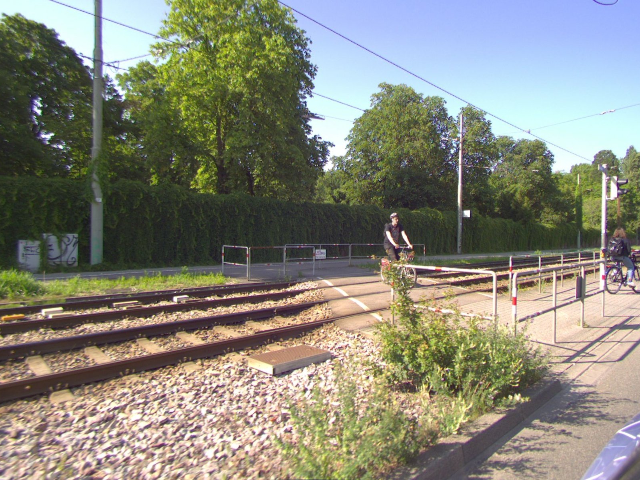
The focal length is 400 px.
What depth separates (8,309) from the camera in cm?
720

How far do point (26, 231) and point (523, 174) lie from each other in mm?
50773

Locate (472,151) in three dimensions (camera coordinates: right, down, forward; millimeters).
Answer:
(11555, -6441, 30300)

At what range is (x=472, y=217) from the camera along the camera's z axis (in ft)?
106

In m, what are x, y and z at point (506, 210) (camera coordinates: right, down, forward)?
(19.29, -2.96, 41.52)

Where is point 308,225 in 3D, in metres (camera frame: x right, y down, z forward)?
(-0.59, -0.75, 20.39)

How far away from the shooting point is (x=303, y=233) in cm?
2009

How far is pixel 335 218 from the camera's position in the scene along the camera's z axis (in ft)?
71.6

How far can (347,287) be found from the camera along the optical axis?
10.6m

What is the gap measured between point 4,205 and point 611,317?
1578cm

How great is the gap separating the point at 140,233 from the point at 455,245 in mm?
24456

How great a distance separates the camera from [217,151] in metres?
22.5

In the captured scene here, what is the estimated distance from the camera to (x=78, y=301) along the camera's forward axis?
796cm

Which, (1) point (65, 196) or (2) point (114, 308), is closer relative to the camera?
(2) point (114, 308)

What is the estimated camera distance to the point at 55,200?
12713 millimetres

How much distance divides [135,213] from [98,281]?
462 centimetres

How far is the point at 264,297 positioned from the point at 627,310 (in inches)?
302

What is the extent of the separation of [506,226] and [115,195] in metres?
34.6

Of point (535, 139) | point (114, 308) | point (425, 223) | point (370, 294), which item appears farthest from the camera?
point (535, 139)

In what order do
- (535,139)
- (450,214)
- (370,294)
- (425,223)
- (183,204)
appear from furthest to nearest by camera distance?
(535,139), (450,214), (425,223), (183,204), (370,294)

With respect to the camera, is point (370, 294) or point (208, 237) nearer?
point (370, 294)

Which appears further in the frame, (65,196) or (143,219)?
(143,219)

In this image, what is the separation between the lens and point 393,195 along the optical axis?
34.7 metres
